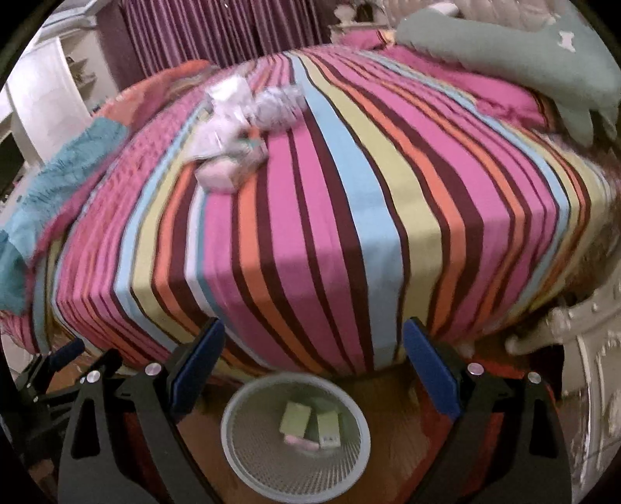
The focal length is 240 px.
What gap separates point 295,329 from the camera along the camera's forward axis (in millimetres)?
235

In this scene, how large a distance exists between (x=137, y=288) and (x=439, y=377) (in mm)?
266

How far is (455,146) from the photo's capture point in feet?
0.72

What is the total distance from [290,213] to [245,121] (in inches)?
7.66

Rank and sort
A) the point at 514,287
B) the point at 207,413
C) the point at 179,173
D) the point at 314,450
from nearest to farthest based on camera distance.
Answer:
1. the point at 514,287
2. the point at 179,173
3. the point at 314,450
4. the point at 207,413

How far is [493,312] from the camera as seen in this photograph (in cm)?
27.4

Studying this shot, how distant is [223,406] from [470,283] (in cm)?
68.4

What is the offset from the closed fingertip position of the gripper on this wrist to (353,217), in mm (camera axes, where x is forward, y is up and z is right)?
(61, 67, 31)

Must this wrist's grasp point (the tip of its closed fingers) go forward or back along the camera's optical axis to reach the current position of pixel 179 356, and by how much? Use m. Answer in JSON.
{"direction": "back", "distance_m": 0.055}

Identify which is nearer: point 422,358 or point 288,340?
point 422,358

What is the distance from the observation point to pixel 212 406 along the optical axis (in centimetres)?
55.2

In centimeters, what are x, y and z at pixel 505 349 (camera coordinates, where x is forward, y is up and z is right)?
(45.8, -26.0, 52.7)

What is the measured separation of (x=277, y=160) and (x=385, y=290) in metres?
0.18

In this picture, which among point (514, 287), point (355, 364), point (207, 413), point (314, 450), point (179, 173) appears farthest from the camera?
point (207, 413)

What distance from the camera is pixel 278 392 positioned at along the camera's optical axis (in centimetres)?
43.6

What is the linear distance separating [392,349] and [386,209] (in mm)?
216

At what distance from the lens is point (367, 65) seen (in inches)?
20.02

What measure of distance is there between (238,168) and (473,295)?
0.29 metres

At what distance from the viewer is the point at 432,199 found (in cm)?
18.5

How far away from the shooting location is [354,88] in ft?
1.21

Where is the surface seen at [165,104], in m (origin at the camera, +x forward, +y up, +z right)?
(0.697, 0.628, -0.624)

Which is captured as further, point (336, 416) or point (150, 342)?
point (336, 416)

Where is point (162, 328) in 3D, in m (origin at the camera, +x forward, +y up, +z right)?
(0.230, -0.087, -0.180)

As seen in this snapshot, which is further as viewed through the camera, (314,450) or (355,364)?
(314,450)

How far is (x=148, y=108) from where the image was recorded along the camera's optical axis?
1.960 feet

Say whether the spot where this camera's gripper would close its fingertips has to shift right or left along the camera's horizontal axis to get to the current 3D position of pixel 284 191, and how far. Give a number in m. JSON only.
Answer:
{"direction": "left", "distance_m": 0.029}

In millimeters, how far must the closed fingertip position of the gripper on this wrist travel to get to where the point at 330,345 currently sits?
155
